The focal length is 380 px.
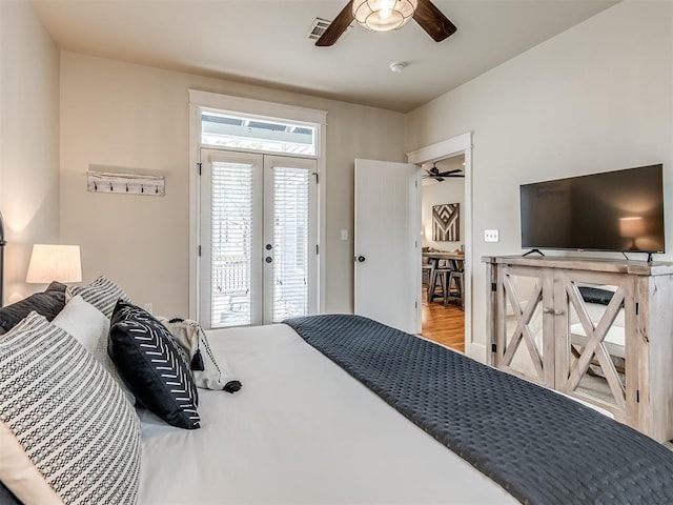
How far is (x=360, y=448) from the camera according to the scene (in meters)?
0.98

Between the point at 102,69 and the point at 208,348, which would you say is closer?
the point at 208,348

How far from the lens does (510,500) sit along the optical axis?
2.57 ft

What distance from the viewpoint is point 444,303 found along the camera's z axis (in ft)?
21.3

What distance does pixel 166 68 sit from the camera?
3.48 metres

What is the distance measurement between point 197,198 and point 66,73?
144cm

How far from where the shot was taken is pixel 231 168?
3.74 m

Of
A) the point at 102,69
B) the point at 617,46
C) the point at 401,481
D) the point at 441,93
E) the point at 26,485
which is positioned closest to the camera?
the point at 26,485

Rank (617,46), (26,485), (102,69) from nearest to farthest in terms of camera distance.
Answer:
1. (26,485)
2. (617,46)
3. (102,69)

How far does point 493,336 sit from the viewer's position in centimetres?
289

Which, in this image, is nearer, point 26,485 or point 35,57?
point 26,485

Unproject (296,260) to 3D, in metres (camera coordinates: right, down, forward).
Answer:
(-0.43, 0.08, 4.03)

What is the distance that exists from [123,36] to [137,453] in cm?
319

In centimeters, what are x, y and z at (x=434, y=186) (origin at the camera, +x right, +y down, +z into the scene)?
(218, -146, 837)

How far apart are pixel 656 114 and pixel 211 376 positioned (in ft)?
9.55

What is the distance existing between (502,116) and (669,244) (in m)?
1.70

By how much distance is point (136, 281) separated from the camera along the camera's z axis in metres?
3.43

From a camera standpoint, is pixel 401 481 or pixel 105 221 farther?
pixel 105 221

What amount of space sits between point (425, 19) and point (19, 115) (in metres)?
2.46

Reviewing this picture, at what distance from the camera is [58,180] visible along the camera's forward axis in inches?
124

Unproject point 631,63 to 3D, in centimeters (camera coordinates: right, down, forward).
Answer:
(191, -122, 244)

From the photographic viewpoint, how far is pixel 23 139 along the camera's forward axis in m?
2.37

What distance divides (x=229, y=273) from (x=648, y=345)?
3233mm
